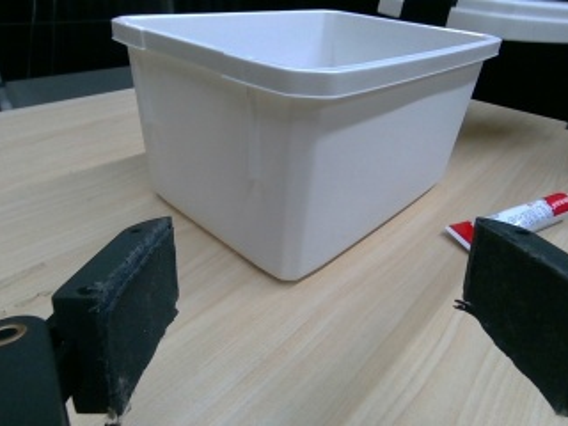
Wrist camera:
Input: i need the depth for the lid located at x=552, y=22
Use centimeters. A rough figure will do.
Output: Somewhere near 33cm.
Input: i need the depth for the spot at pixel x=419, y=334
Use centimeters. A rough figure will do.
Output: Somewhere near 21cm.
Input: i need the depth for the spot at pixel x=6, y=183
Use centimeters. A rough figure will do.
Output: Somewhere near 32cm.
